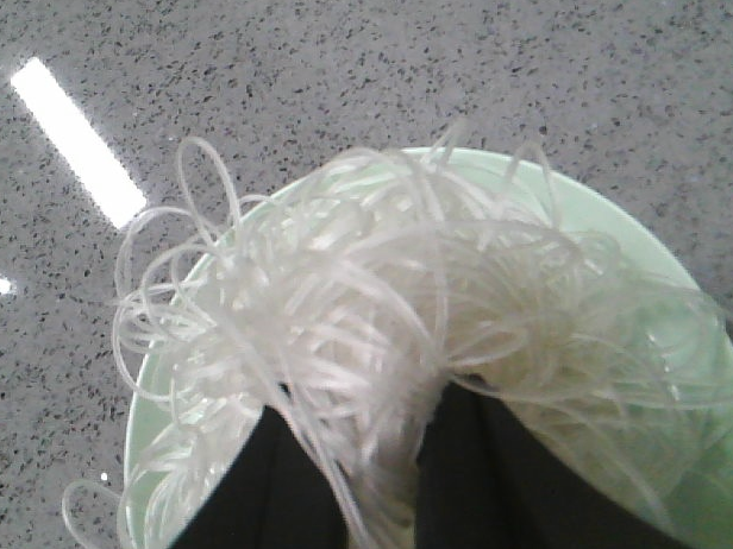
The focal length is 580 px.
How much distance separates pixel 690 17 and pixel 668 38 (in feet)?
0.039

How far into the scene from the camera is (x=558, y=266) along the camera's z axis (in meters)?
0.134

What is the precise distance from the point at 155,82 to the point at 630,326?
216mm

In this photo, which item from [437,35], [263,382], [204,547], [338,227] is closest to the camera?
[204,547]

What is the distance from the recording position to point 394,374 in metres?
0.101

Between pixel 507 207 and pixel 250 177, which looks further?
pixel 250 177

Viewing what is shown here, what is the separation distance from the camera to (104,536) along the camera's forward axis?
20.6 centimetres

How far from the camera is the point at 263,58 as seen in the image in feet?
0.820

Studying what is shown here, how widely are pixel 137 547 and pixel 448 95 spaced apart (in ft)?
0.599

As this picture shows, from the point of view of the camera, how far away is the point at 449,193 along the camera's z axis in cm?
14.1

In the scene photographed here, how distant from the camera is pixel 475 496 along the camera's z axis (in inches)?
3.17

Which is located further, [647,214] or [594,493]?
[647,214]

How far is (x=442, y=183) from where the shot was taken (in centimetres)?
14.0

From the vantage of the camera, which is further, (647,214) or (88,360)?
(88,360)

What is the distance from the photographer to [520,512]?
0.240 feet

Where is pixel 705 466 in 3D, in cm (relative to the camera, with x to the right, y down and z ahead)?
(9.0, 5.1, 15.9)

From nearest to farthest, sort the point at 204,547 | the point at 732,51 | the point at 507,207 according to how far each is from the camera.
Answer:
the point at 204,547 < the point at 507,207 < the point at 732,51

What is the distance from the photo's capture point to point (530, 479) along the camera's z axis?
7.7 cm

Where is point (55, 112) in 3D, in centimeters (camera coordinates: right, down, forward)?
(-14.1, -7.4, 26.7)

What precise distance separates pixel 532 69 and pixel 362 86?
66 millimetres

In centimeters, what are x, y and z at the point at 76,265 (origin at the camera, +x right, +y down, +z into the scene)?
(-11.9, -0.4, 24.1)

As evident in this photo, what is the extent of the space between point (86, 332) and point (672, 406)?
0.204 m
